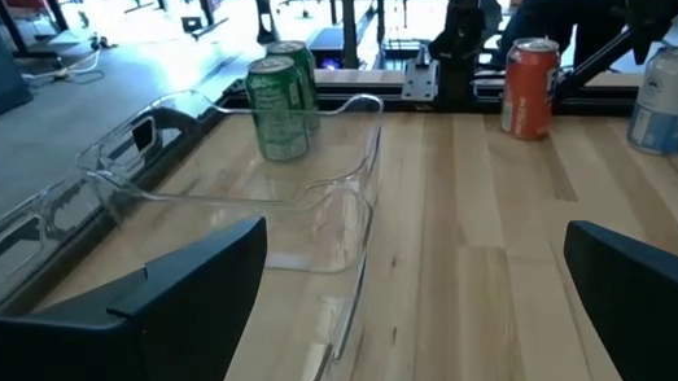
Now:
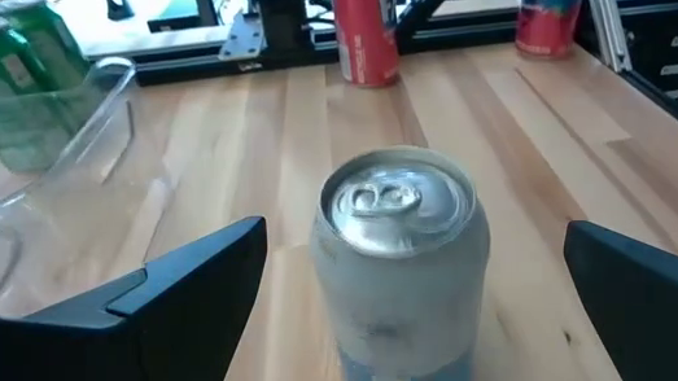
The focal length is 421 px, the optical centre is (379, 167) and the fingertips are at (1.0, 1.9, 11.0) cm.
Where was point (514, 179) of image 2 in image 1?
[647, 231]
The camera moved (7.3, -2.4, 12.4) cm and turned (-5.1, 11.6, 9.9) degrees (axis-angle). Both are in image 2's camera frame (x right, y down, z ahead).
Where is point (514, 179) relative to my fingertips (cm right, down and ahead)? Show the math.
Match in image 1: (647, 231)
Lens distortion: small, but there's too little parallax to triangulate reliably
Depth by eye ≈ 32.9 cm
Right of the camera = (x - centre x) × depth / focal length = (514 - 379) × 32.9 / 421 = 10.5 cm
Down from the camera = (y - centre y) × depth / focal length = (179 - 167) × 32.9 / 421 = 0.9 cm
From the fingertips = (right, down, depth) - fingertips = (10.5, 0.9, 32.9) - (1.0, 1.9, 11.0) = (9.5, -1.0, 21.9) cm
Between the fingers? no
